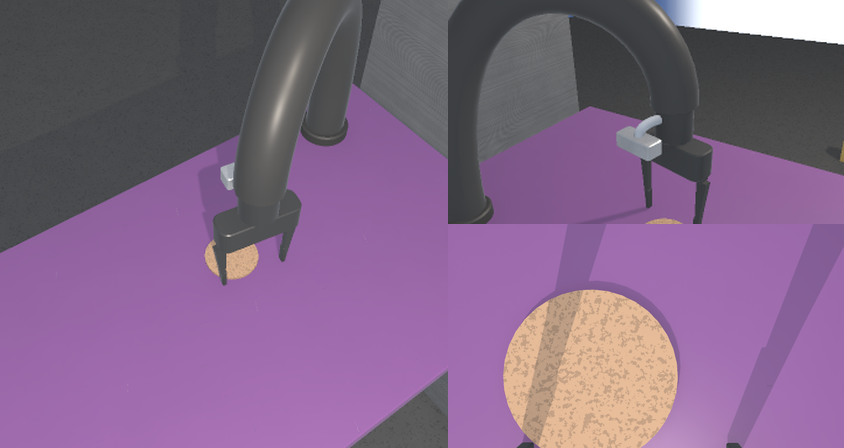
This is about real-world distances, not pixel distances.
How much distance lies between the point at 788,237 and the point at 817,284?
0.092 ft

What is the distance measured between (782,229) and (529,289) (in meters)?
0.133

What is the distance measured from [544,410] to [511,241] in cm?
8.7

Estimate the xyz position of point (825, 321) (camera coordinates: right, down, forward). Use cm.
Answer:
(9.2, -0.7, 15.8)

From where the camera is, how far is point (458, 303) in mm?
156

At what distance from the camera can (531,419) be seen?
0.501ft

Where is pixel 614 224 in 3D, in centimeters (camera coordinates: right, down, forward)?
(-1.6, -5.7, 15.7)

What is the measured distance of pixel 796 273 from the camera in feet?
0.517

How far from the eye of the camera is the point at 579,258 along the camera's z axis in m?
0.157

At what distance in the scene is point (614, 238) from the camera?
0.157 meters

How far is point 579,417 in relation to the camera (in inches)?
6.02

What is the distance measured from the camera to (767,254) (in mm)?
157

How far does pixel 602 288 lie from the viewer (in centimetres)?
15.7

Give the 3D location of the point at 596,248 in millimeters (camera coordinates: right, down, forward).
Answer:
(-25, -44, 157)

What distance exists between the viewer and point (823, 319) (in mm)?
158
